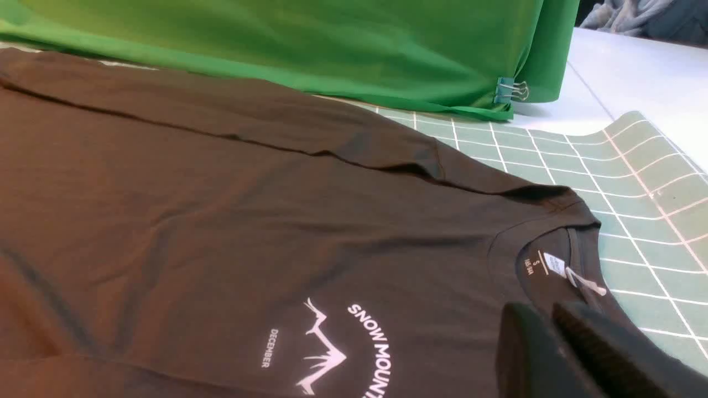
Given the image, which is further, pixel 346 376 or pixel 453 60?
pixel 453 60

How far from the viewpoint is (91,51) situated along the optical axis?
0.661 metres

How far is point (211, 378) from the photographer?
0.285 metres

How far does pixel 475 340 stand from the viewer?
1.106ft

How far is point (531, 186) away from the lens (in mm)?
508

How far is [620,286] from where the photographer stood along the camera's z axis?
40.6 centimetres

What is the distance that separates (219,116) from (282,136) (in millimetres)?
83

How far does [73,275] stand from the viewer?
13.37 inches

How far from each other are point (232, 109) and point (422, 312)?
359 millimetres

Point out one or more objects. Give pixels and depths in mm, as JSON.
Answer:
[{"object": "shirt", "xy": [221, 221], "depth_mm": 409}, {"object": "neck label", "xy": [553, 265], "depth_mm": 416}, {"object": "binder clip", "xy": [509, 91], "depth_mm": 675}, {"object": "white tabletop", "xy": [636, 72], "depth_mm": 974}]

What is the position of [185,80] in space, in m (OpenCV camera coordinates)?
(-0.228, -0.163, 0.641)

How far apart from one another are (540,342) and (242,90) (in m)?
0.595

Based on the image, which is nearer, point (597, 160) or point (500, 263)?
point (500, 263)

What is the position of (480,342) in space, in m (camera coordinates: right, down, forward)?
(0.078, 0.090, 0.337)

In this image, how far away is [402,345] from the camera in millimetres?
325

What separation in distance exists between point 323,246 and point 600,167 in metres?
0.369

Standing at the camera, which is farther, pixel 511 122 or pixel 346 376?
pixel 511 122

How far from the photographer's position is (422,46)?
2.150 ft
